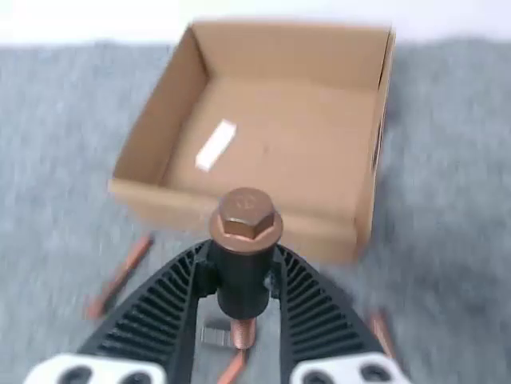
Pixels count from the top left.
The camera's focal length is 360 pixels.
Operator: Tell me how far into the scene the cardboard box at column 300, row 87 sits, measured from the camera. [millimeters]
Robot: 377
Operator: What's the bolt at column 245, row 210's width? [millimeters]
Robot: 16
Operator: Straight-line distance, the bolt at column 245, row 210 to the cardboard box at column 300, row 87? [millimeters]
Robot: 297
